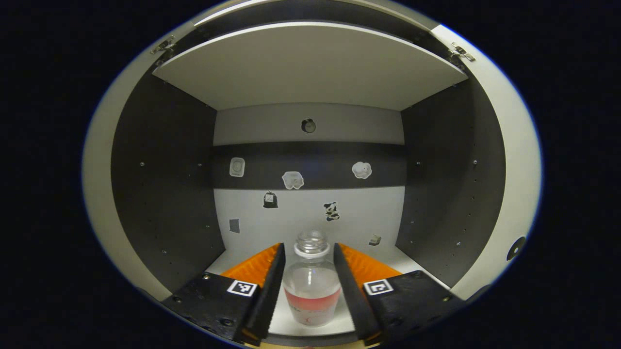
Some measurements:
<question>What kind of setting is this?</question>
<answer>Inside an open cabinet or shelf compartment</answer>
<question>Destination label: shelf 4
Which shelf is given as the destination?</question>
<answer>Shelf 4</answer>
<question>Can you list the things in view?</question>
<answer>A clear bottle, two gripper fingers, black-and-white square markers, and several small stickers or patches on the back wall.</answer>
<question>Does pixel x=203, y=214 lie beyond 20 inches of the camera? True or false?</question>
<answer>False</answer>
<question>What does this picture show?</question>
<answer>A gripper with dark and orange fingers is at a clear, open bottle holding some pinkish-red liquid, inside a box-like space with stickers on its back wall.</answer>
